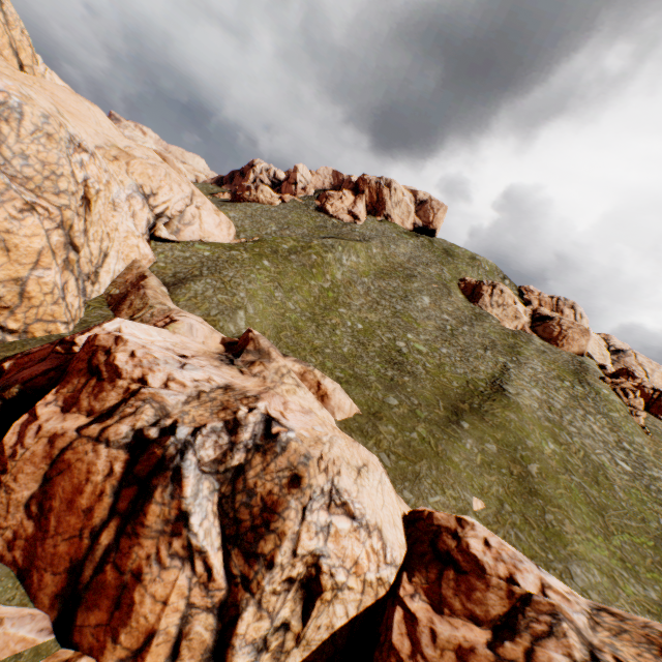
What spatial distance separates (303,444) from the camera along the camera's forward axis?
1334cm

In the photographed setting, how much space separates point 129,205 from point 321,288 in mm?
23750

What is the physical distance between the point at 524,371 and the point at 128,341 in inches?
1762

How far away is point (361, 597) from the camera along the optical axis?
12125 millimetres

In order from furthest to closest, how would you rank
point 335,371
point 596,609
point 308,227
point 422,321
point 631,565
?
point 308,227
point 422,321
point 335,371
point 631,565
point 596,609

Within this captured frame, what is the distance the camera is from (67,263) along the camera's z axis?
2350 centimetres

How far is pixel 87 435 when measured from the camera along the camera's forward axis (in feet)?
41.5

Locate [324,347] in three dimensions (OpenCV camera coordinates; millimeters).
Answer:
(-727, 1735, 35812)

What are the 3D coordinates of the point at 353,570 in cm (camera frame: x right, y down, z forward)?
(81, 877, 1212)

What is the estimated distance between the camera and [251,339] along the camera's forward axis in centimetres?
2644

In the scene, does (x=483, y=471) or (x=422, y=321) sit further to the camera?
(x=422, y=321)

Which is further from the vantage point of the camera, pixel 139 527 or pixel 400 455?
pixel 400 455

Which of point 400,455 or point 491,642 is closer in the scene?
point 491,642

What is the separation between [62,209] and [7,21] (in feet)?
103

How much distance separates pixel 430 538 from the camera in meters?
14.1

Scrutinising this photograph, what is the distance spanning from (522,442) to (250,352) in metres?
24.4

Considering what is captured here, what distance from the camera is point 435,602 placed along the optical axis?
1210 centimetres

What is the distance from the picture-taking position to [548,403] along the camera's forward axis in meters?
37.6

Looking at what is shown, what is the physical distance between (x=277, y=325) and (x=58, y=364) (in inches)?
768

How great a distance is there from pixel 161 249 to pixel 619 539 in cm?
4763

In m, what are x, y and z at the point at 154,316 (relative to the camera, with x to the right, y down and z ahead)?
(-14.15, -1.20, 26.56)

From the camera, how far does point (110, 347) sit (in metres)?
15.5

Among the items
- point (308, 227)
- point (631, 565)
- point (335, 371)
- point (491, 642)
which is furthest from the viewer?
point (308, 227)
